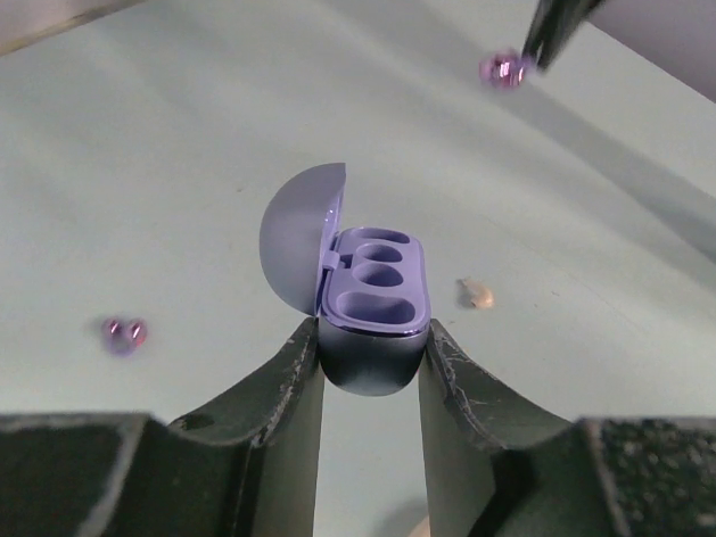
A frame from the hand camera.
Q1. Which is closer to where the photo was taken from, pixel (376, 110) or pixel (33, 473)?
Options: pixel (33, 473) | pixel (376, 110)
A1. pixel (33, 473)

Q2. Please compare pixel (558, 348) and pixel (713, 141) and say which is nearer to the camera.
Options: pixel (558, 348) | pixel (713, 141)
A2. pixel (558, 348)

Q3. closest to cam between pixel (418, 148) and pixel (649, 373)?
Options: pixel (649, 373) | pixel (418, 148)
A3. pixel (649, 373)

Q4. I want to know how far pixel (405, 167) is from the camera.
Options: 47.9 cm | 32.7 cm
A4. 47.9 cm

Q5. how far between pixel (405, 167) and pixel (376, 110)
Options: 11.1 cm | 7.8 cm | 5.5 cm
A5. 7.8 cm

